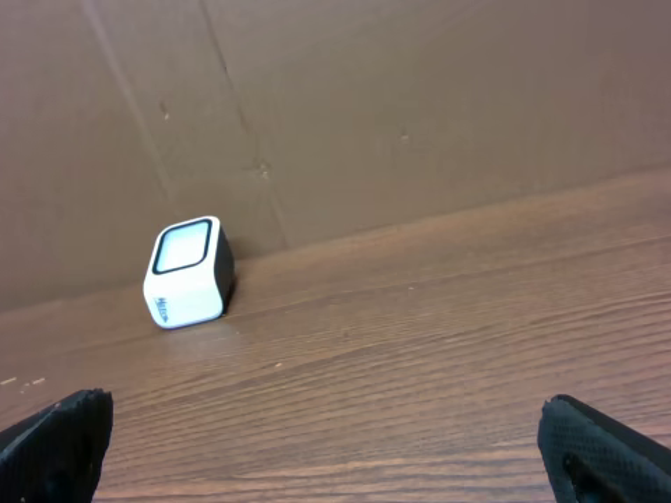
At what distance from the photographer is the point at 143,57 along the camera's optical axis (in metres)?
0.569

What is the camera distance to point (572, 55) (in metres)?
0.528

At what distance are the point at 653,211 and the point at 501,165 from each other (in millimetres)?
176

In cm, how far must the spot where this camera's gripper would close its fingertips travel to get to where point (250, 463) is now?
27.3

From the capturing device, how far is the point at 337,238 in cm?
65.3

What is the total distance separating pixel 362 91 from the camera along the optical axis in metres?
0.565

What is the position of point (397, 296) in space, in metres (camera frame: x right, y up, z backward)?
(0.065, -0.048, -0.477)

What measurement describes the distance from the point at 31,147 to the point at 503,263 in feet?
2.144

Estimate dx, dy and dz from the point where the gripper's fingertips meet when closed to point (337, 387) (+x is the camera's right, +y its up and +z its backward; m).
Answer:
(0.004, -0.079, -0.284)

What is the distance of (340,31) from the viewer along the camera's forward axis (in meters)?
0.536

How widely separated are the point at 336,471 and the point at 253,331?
215 millimetres

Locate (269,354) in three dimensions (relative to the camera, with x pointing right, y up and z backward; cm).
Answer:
(-6.6, -10.2, -44.8)

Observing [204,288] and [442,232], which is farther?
[442,232]

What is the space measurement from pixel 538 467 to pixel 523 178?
0.413 metres

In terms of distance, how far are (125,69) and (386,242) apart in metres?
0.407

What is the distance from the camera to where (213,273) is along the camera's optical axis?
20.51 inches

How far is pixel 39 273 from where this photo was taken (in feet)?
2.406

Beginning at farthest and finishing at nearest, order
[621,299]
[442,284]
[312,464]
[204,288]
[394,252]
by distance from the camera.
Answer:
1. [394,252]
2. [204,288]
3. [442,284]
4. [621,299]
5. [312,464]

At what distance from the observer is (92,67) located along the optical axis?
578 millimetres

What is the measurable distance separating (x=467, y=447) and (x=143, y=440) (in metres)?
0.268

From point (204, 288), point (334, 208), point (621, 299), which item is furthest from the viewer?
point (334, 208)

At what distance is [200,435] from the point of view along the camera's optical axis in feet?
1.222

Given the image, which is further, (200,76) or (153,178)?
(153,178)

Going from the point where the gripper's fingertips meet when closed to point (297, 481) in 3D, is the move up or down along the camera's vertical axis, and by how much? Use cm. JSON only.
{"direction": "down", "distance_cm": 12.2}

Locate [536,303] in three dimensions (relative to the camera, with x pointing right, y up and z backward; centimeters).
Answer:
(17.9, -4.7, -40.8)

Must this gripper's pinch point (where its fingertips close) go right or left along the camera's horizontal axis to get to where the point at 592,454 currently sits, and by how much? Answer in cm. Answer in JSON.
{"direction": "right", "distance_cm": 4.6}
